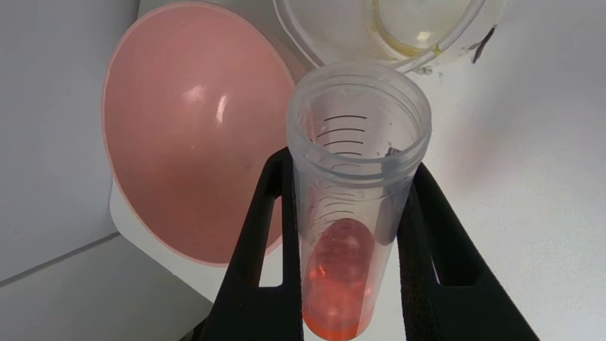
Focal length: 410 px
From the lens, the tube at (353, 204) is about 100 millimetres away.
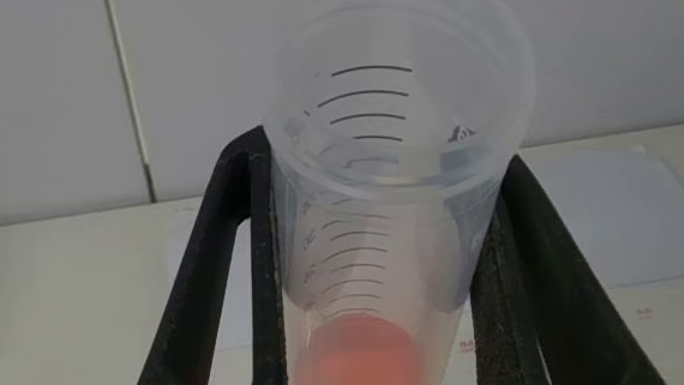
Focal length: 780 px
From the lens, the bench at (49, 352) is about 388 millimetres away.
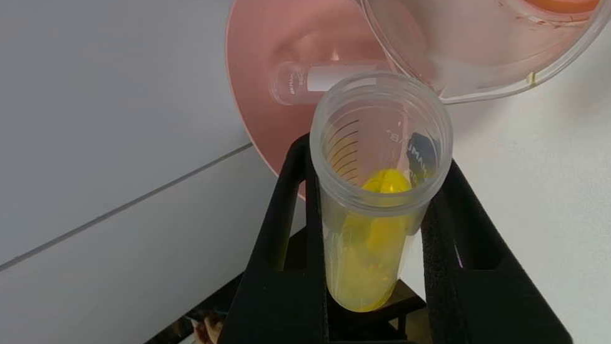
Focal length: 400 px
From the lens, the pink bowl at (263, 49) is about 284 millimetres away.
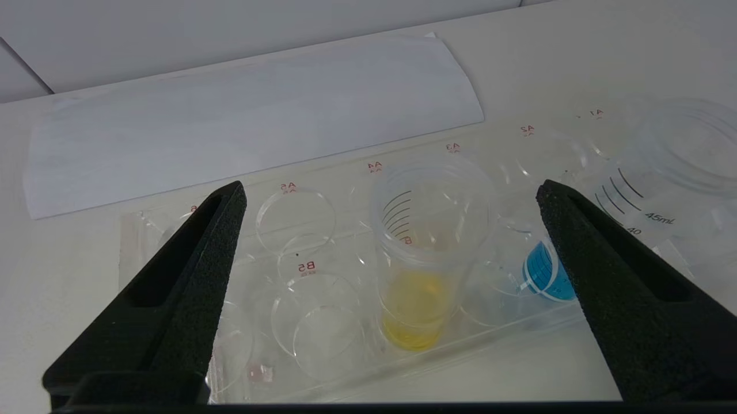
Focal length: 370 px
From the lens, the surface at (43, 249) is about 216 millimetres away.
